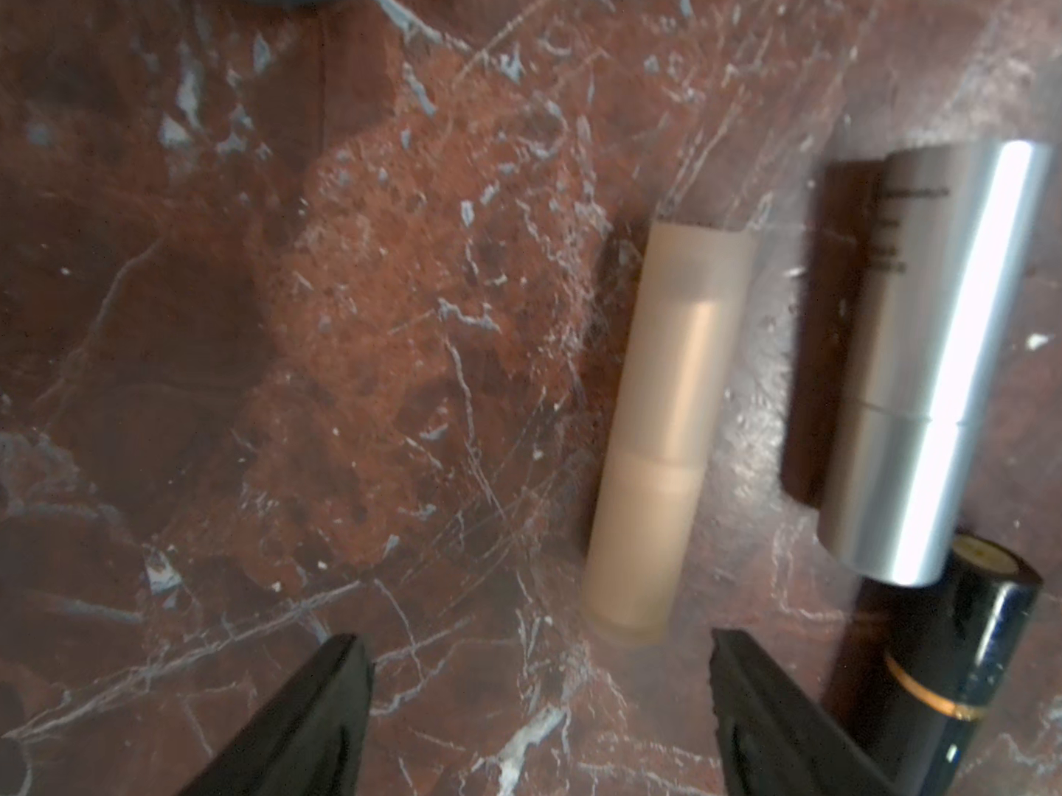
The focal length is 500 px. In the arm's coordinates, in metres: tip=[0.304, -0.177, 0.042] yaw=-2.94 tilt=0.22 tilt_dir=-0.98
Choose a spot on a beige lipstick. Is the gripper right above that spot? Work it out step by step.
Beige lipstick: pixel (668, 428)
Going straight down, the gripper lands at: (548, 553)
Error right in the picture ≈ 0.024 m
Error up in the picture ≈ 0.039 m
Picture right, in the arm's axes = (cos(yaw), sin(yaw)) = (cos(-2.94), sin(-2.94)) = (-0.980, -0.200)
Picture up, in the arm's axes = (-sin(yaw), cos(yaw)) = (0.200, -0.980)
Move = error right × picture right + error up × picture up = 0.024 × (-0.980, -0.200) + 0.039 × (0.200, -0.980) = (-0.016, -0.043) m
Goal = tip + move = (0.304, -0.177) + (-0.016, -0.043) = (0.288, -0.220) m
Distance to move = √((-0.016)² + (-0.043)²) = 0.046 m
Lined up (within 0.02 m)? 0.046 ≥ 0.02, so no
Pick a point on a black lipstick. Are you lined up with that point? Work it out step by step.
Black lipstick: pixel (951, 673)
Going straight down, the gripper lands at: (548, 553)
Error right in the picture ≈ 0.087 m
Error up in the picture ≈ -0.012 m
Picture right, in the arm's axes = (cos(yaw), sin(yaw)) = (cos(-2.94), sin(-2.94)) = (-0.980, -0.200)
Picture up, in the arm's axes = (-sin(yaw), cos(yaw)) = (0.200, -0.980)
Move = error right × picture right + error up × picture up = 0.087 × (-0.980, -0.200) + (-0.012) × (0.200, -0.980) = (-0.088, -0.006) m
Goal = tip + move = (0.304, -0.177) + (-0.088, -0.006) = (0.216, -0.183) m
Distance to move = √((-0.088)² + (-0.006)²) = 0.088 m
Lined up (within 0.02 m)? 0.088 ≥ 0.02, so no
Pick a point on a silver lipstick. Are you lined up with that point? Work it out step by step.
Silver lipstick: pixel (928, 365)
Going straight down, the gripper lands at: (548, 553)
Error right in the picture ≈ 0.068 m
Error up in the picture ≈ 0.052 m
Picture right, in the arm's axes = (cos(yaw), sin(yaw)) = (cos(-2.94), sin(-2.94)) = (-0.980, -0.200)
Picture up, in the arm's axes = (-sin(yaw), cos(yaw)) = (0.200, -0.980)
Move = error right × picture right + error up × picture up = 0.068 × (-0.980, -0.200) + 0.052 × (0.200, -0.980) = (-0.056, -0.065) m
Goal = tip + move = (0.304, -0.177) + (-0.056, -0.065) = (0.248, -0.242) m
Distance to move = √((-0.056)² + (-0.065)²) = 0.086 m
Lined up (within 0.02 m)? 0.086 ≥ 0.02, so no
